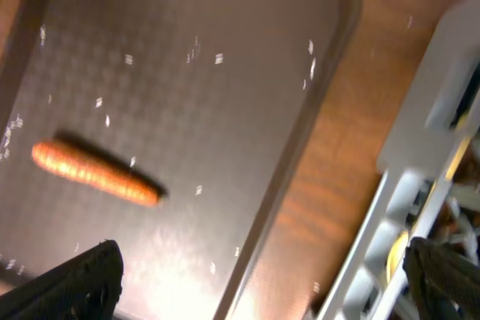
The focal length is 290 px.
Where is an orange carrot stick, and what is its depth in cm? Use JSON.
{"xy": [58, 156], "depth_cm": 27.2}
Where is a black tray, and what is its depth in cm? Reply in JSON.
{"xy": [210, 118], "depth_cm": 27.9}
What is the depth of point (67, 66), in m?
0.285
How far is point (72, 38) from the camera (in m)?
0.284
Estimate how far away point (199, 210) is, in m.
0.284
